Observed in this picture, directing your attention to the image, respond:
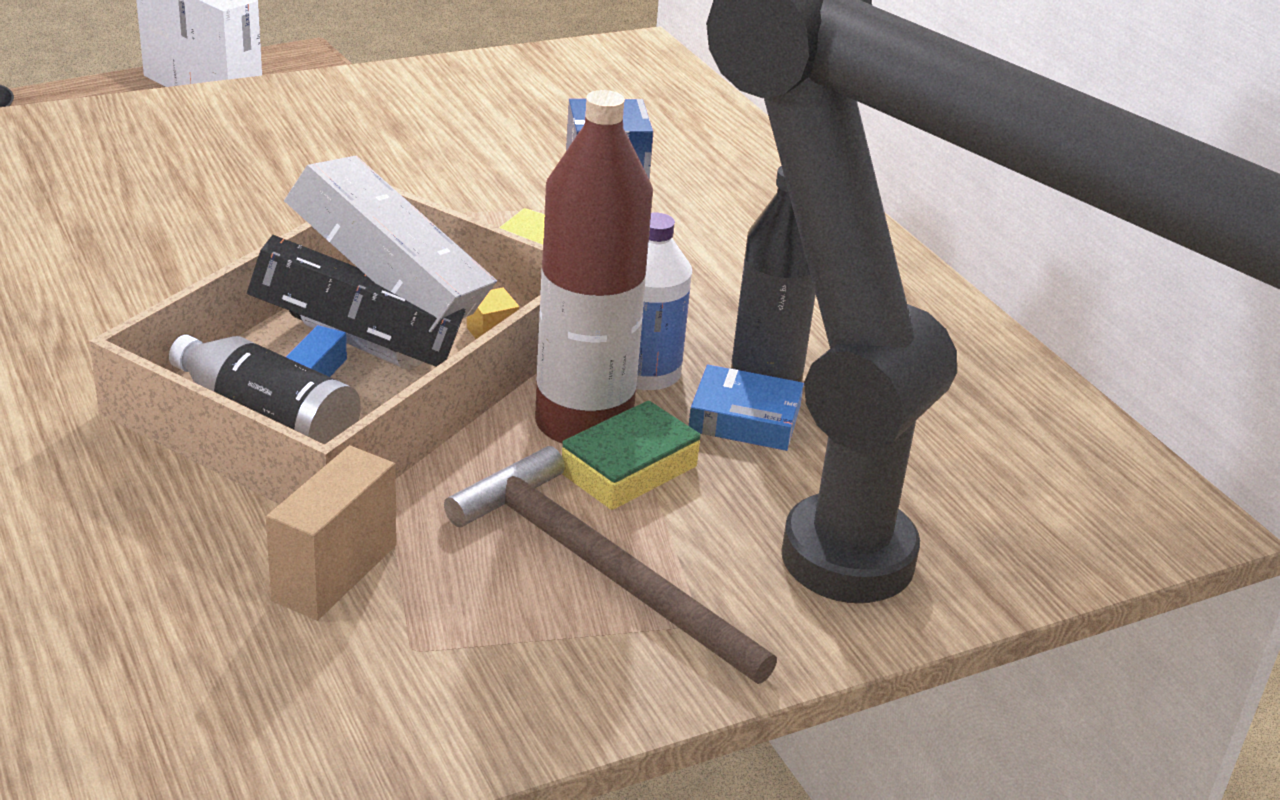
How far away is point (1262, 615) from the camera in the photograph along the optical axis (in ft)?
4.859

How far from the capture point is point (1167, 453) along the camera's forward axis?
1.538m

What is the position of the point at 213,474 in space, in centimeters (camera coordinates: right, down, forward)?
(-35.5, 6.2, 141.1)

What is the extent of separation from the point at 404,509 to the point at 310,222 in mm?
279

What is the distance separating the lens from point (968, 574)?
137.5cm

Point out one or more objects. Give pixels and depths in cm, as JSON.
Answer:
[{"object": "box", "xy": [746, 407], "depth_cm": 150.2}]

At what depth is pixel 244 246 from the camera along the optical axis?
67.82 inches

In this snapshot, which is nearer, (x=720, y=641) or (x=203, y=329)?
(x=720, y=641)

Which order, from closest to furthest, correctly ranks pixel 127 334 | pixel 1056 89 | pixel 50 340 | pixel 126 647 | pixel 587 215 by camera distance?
pixel 1056 89 → pixel 126 647 → pixel 587 215 → pixel 127 334 → pixel 50 340

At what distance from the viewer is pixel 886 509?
1.312 meters

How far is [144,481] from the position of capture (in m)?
1.397

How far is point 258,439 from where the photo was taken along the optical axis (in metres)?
1.360

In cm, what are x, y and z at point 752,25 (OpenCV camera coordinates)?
(7.7, -25.5, 115.2)

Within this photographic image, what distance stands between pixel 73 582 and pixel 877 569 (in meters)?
0.617

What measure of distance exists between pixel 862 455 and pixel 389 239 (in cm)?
46.2

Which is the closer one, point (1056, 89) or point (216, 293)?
point (1056, 89)

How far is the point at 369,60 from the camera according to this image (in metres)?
4.271

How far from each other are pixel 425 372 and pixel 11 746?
53.2cm
